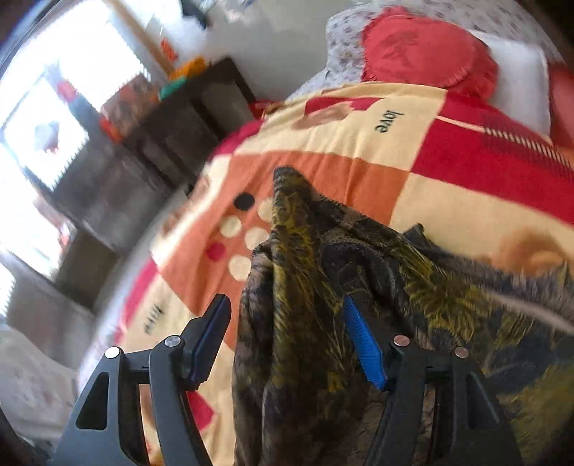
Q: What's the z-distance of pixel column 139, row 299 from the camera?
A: 32.7 cm.
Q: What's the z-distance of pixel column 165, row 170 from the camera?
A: 182.2 cm.
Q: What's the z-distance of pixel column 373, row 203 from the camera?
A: 20.2 cm.
